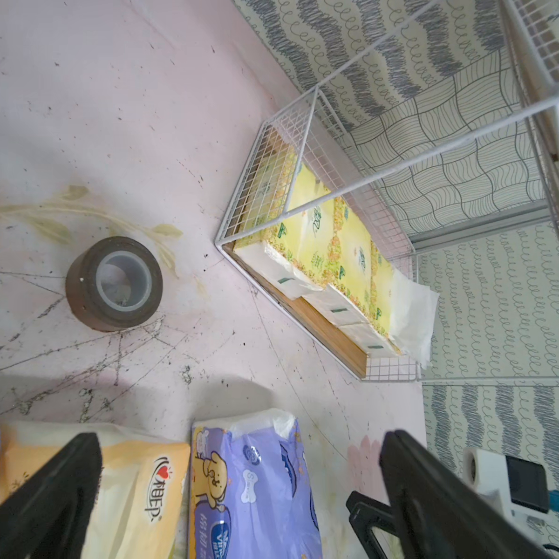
gripper to the tape roll near (114, 282): go left or go right?
[1] right
[2] left
[2] left
What's the remaining forward stroke to the tape roll near (114, 282)?
[1] 7.9 cm
[2] 5.4 cm
[3] 17.1 cm
[4] 11.6 cm
[4] 11.6 cm
